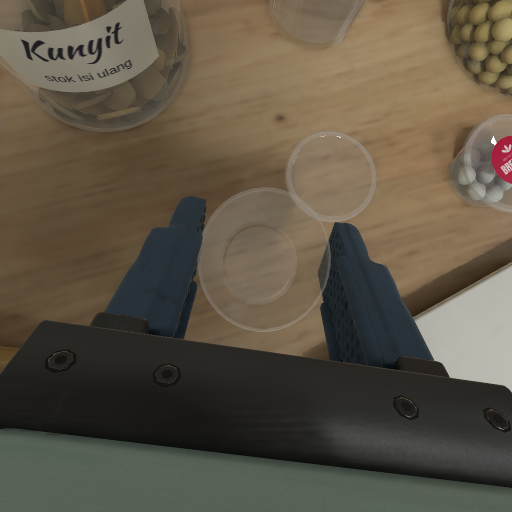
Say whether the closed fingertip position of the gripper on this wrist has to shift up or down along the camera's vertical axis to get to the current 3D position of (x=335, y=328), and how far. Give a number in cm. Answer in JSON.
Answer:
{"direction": "down", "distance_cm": 3.4}

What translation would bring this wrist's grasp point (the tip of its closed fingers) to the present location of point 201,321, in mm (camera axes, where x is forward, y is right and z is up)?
(59, -38, -48)

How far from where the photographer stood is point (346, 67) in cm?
23.7

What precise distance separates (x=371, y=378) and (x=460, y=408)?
0.017m

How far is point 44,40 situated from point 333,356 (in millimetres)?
159

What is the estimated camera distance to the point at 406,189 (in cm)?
23.3

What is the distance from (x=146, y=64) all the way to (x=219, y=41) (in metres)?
0.082

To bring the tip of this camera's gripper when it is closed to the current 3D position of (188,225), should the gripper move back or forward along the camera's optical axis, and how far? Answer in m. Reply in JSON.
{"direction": "back", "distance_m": 0.031}

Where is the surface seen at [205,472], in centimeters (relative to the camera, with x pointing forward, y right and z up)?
(4.7, -0.7, -3.0)

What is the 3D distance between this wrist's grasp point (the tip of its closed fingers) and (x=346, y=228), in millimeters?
35

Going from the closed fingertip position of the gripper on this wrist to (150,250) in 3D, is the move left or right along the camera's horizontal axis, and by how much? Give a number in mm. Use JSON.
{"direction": "left", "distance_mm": 36}

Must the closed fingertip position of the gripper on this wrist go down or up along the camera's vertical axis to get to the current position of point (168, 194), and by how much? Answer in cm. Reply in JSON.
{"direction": "up", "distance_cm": 3.1}

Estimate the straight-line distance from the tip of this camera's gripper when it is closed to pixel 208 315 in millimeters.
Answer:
82

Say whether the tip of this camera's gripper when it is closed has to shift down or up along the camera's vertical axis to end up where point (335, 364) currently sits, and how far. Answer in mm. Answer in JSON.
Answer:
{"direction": "down", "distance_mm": 29}

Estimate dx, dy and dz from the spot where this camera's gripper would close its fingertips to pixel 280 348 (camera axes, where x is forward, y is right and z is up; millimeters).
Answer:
(62, 11, -66)

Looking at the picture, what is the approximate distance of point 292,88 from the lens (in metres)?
0.232

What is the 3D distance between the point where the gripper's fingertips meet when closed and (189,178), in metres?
0.091

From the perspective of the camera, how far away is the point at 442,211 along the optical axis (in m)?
0.234

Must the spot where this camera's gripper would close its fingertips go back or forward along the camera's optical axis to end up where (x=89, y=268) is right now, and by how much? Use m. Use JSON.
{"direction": "forward", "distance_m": 0.056}

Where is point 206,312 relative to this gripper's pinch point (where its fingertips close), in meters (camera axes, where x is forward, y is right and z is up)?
(0.060, -0.035, -0.043)
